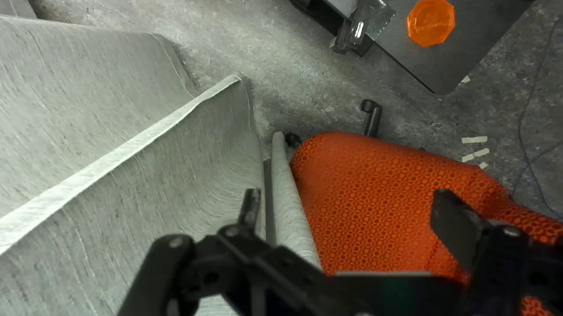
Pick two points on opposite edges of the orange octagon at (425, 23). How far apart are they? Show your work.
Physical span ≈ 6.6 cm
Endpoints: (406, 23), (455, 23)
Apparent span = 455 − 406 = 49 px
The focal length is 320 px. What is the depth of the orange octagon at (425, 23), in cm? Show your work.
Depth = focal length × physical span ÷ apparent span = 320 × 6.6 ÷ 49 = 43.1 cm
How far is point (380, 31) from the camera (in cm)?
46.8
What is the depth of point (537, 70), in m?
1.31
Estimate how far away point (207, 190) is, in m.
0.61
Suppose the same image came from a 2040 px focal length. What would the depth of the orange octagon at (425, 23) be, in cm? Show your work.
Depth = focal length × physical span ÷ apparent span = 2040 × 6.6 ÷ 49 = 274.8 cm
